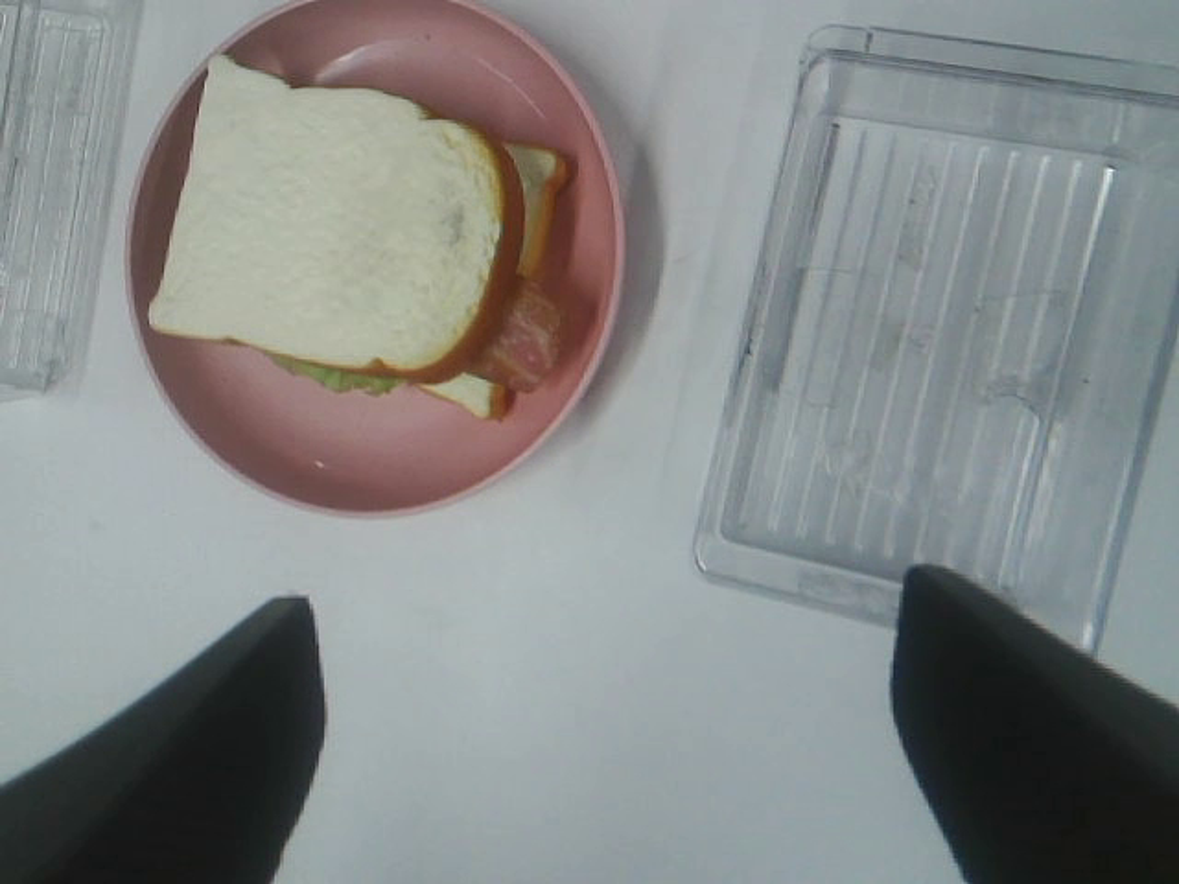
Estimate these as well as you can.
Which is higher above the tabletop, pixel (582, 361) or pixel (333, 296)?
pixel (333, 296)

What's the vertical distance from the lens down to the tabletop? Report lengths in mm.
366 mm

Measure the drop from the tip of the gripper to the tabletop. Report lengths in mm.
252 mm

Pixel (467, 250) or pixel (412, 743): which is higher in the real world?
pixel (467, 250)

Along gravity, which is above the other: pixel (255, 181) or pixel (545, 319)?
pixel (255, 181)

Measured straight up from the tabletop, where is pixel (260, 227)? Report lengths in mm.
55 mm

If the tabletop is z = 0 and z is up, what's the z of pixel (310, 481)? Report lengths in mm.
19 mm

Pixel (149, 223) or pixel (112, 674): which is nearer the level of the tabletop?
pixel (112, 674)

